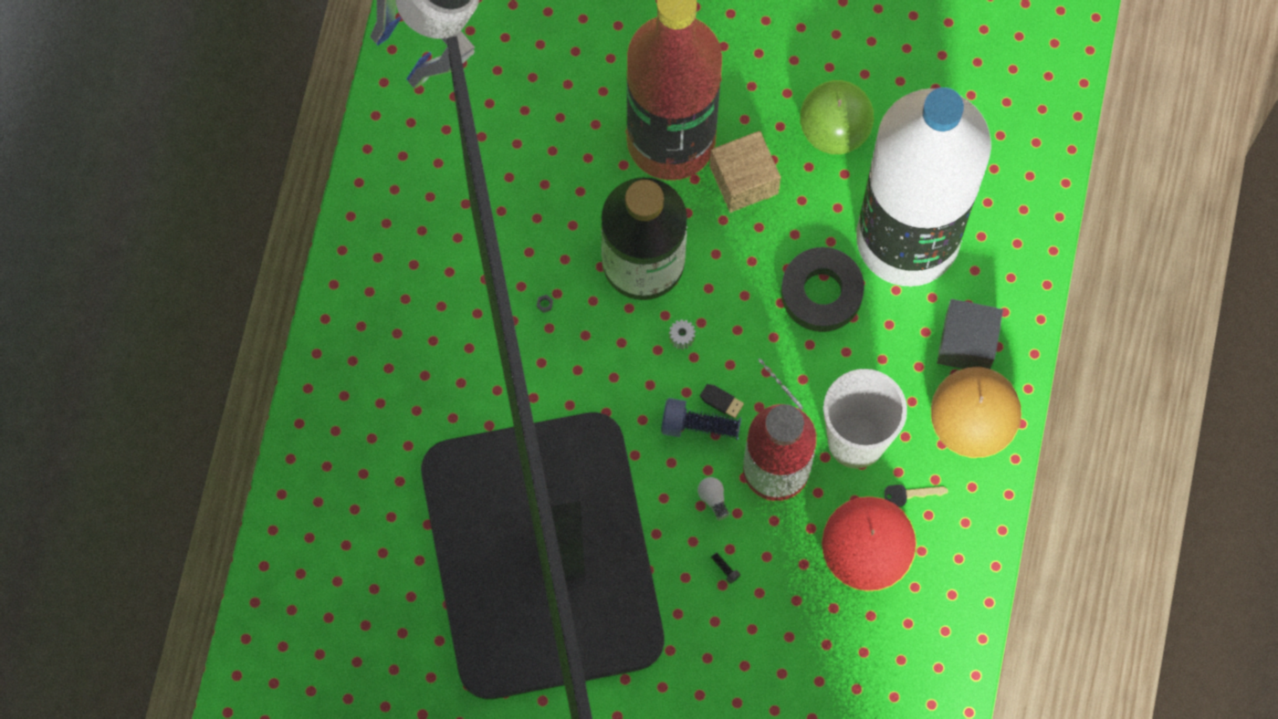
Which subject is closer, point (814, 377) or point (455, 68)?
point (455, 68)

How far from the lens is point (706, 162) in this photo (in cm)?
268.8

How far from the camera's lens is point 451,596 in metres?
2.58

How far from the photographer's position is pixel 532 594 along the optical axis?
2.58 m

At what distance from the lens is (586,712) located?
2105mm

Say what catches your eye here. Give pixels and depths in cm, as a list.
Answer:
- bulb (713,496): 259.4 cm
- bolt (695,421): 260.8 cm

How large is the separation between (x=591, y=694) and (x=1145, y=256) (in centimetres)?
110.5

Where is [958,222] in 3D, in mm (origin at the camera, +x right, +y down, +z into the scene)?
(255, -110, 2531)

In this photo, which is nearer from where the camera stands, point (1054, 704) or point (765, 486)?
point (765, 486)

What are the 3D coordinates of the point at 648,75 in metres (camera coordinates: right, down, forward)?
(0.008, -0.224, 2.497)

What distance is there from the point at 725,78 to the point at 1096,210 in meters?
0.84

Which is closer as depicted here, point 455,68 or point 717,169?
point 455,68

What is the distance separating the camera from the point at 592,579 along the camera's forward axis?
2583 millimetres

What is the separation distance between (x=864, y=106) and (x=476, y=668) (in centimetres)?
57.1

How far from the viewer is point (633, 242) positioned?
2.54m

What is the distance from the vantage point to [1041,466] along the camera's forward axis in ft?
11.01

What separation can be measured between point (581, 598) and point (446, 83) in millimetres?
466

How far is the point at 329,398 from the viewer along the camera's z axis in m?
2.63
